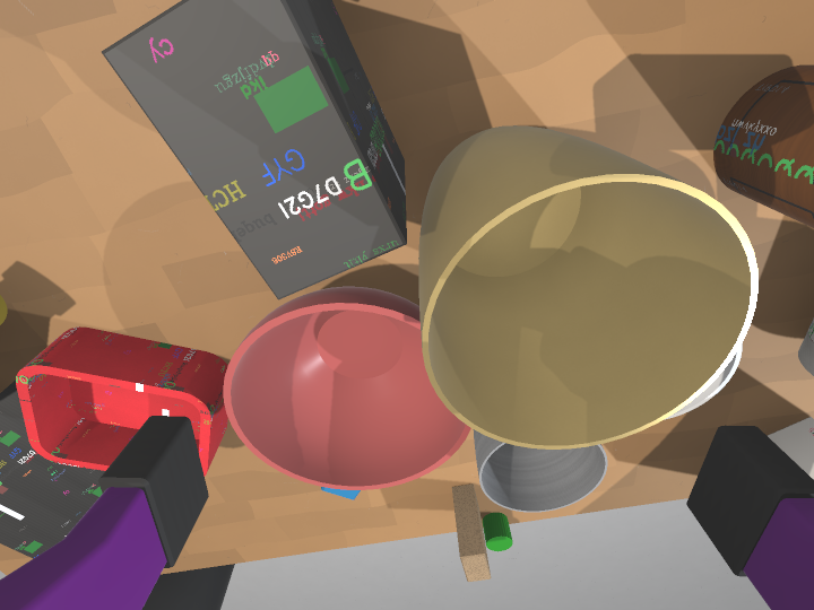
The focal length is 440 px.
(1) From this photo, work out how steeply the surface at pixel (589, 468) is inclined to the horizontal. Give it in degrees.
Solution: 88
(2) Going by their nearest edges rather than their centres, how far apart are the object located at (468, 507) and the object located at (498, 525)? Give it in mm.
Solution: 11
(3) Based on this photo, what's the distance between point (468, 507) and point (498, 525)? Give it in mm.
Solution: 43
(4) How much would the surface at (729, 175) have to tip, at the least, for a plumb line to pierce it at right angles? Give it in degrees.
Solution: 89
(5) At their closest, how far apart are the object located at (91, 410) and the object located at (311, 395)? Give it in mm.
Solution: 25
